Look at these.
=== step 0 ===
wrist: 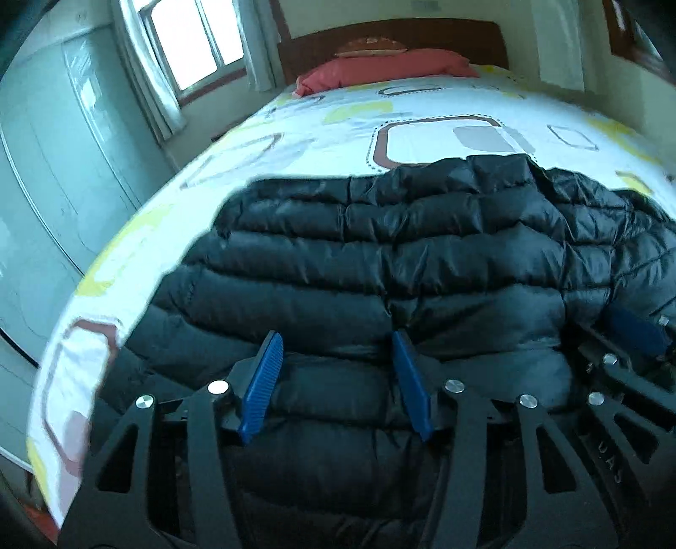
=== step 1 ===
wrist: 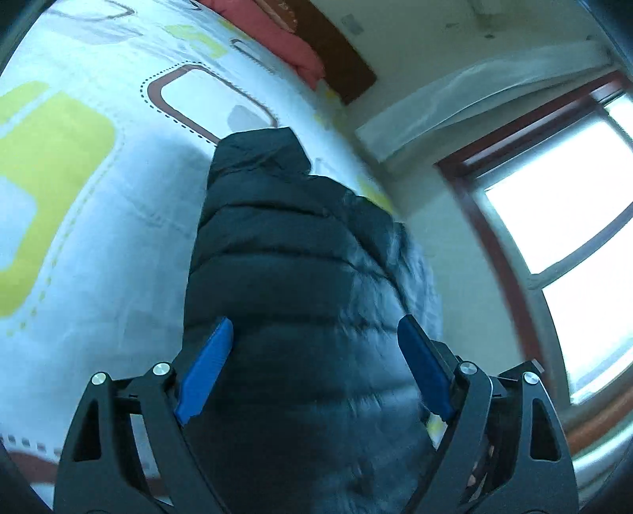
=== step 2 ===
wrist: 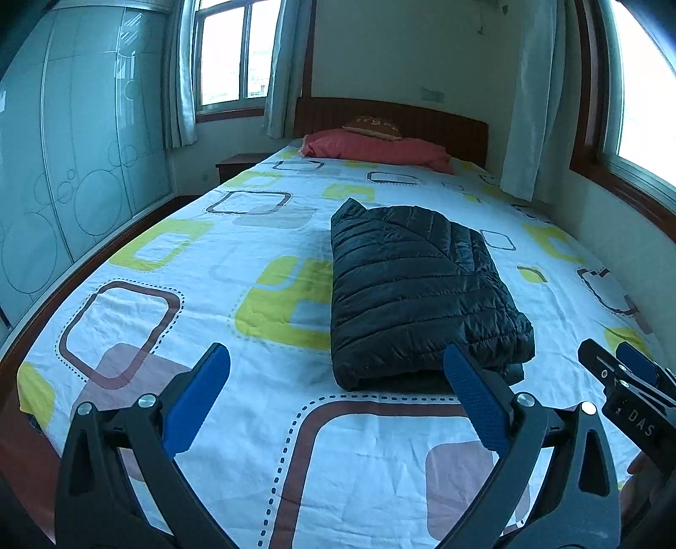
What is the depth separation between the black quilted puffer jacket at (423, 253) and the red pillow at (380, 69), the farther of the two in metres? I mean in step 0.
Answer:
approx. 0.779 m
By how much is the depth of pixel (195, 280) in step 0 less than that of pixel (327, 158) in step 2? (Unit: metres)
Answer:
1.168 m
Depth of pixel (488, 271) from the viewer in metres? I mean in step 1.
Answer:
approx. 0.696 m
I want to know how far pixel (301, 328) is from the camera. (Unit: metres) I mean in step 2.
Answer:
approx. 0.339 m
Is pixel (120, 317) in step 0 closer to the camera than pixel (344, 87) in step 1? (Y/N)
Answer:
Y
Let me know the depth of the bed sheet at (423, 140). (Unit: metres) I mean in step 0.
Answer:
approx. 0.348 m
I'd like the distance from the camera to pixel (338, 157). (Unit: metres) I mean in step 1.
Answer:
approx. 0.660 m
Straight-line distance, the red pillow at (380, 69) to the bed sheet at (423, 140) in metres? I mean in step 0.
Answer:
approx. 0.910 m
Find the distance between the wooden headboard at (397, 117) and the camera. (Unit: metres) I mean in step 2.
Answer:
approx. 1.596 m
